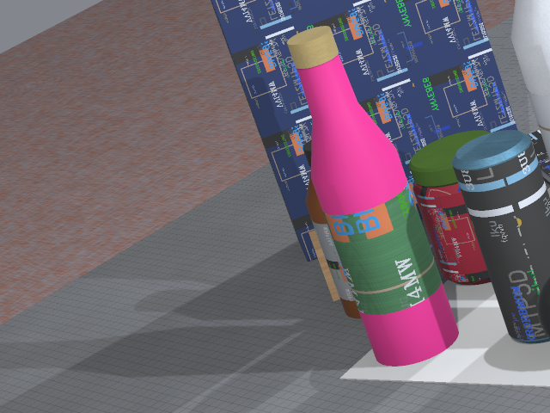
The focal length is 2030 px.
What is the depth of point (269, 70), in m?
1.556
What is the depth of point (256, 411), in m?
1.383
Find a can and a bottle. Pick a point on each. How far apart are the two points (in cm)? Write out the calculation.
Can: pixel (509, 223), depth ≈ 129.5 cm
Bottle: pixel (371, 213), depth ≈ 132.9 cm
Offset in the image plane ≈ 8.6 cm
Depth offset = 132.9 − 129.5 = 3.4 cm
Distance = √(offset in the image plane² + depth offset²) = √(8.6² + 3.4²) = 9.2 cm
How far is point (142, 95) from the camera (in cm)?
523.3
